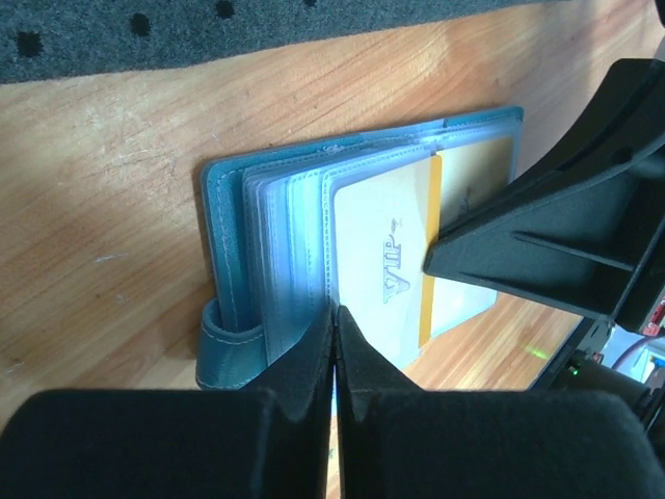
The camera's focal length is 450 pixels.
Q1. Compute the depth of the point at (30, 140) in camera coordinates.
A1. 94 millimeters.

Q2. From the viewpoint of this shot, is the point at (214, 318) under 200 millimeters away? (Y/N)
A2. Y.

Q3. Is the point at (605, 97) nearer than 400 millimeters to the camera or not? (Y/N)
A3. Y.

Q4. How far is the point at (388, 412) from where the picture was taken?
A4. 33 millimeters.

